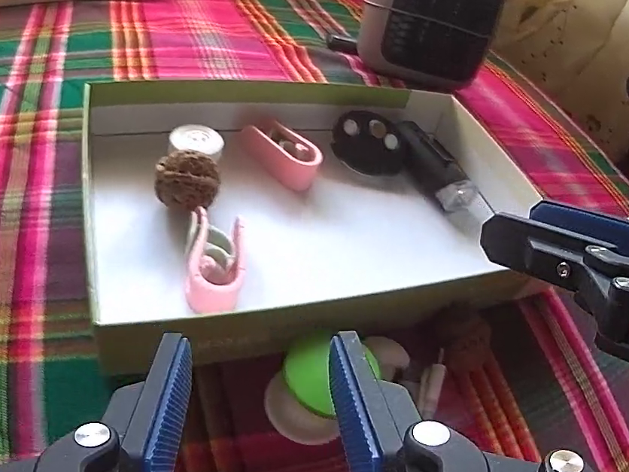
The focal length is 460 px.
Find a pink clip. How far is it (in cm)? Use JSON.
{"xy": [289, 155], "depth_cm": 23.6}
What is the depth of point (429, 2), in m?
0.318
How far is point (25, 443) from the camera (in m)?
0.133
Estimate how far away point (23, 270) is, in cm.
17.9
